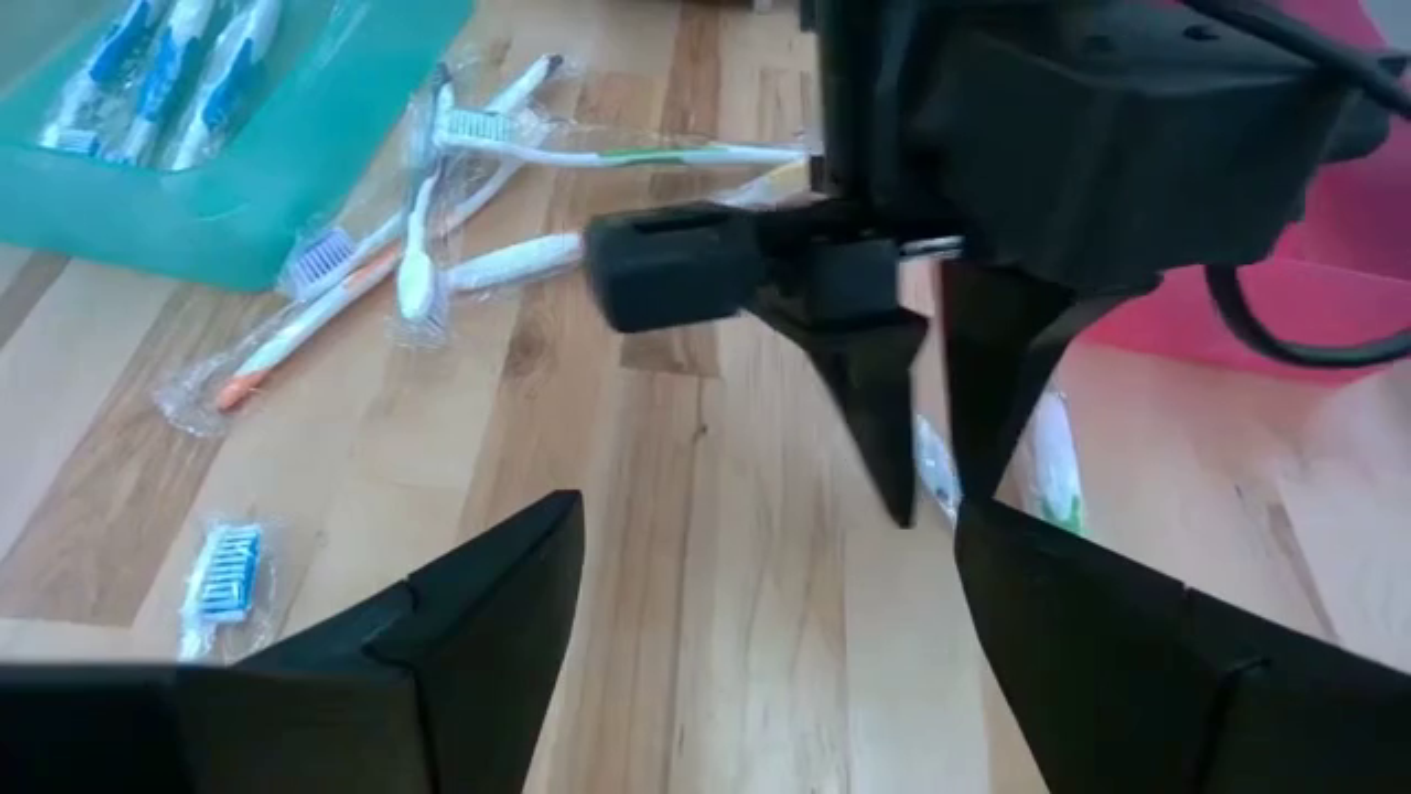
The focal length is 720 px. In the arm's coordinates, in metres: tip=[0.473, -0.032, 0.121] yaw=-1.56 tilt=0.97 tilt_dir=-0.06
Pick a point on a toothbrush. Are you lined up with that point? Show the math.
Toothbrush: at (248, 36)
Spot straight below the gripper: (696, 707)
Offset right in the picture: about -0.224 m
Offset up in the picture: about 0.293 m
Picture right, in the arm's axes = (cos(yaw), sin(yaw)) = (cos(-1.56), sin(-1.56)) = (0.011, -1.000)
Picture up, in the arm's axes = (-sin(yaw), cos(yaw)) = (1.000, 0.011)
Move = offset right * picture right + offset up * picture up = -0.224 * (0.011, -1.000) + 0.293 * (1.000, 0.011) = (0.291, 0.227) m
Goal = tip + move = (0.473, -0.032) + (0.291, 0.227) = (0.764, 0.195) m
Distance to move = sqrt(0.291^2 + 0.227^2) = 0.369 m
Lined up (within 0.02 m)? 0.369 >= 0.02, so no
